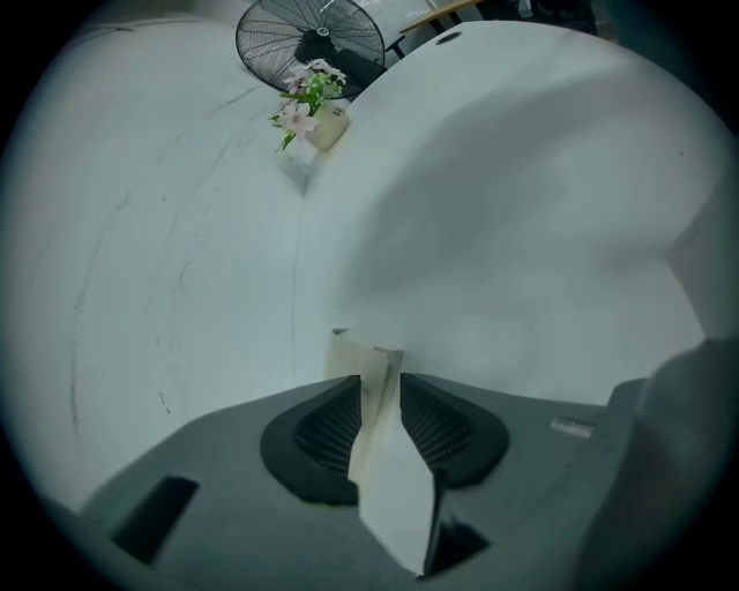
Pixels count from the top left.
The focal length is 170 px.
Tell me if the surface at [514, 164] is farther away than the surface at [252, 261].
Options: Yes | No
Answer: No
Tell me if the surface at [253, 267] is farther away than the surface at [471, 246].
Options: No | Yes
Answer: Yes
Tell me if the surface at [258, 164] is farther away than the surface at [337, 329].
Options: No | Yes
Answer: Yes
More than 0.1 meters between the camera and the surface at [335, 135]?
Options: No | Yes
Answer: Yes
